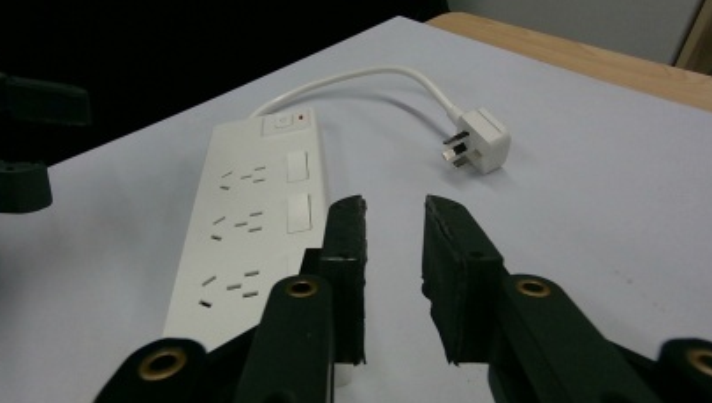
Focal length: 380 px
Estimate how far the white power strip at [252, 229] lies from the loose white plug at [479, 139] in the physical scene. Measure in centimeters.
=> Straight line: 15.2 centimeters.
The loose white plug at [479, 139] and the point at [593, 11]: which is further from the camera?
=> the point at [593, 11]
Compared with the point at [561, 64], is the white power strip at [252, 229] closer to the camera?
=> yes
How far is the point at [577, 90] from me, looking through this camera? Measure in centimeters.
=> The depth is 31.6 centimeters.
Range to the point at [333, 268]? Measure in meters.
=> It's about 0.076 meters away.
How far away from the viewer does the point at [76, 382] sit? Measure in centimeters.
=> Its depth is about 19.8 centimeters.
